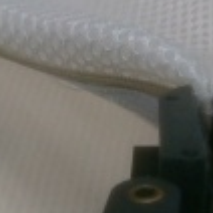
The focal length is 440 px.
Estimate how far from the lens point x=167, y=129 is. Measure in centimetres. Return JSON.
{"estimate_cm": 8.7}
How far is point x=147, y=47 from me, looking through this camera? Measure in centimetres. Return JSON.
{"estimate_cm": 13.2}
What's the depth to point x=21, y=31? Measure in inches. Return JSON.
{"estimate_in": 6.3}
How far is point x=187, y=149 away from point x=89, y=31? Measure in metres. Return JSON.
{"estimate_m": 0.072}
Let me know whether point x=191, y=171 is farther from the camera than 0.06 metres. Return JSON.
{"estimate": true}
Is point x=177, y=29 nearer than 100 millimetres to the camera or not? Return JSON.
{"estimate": false}
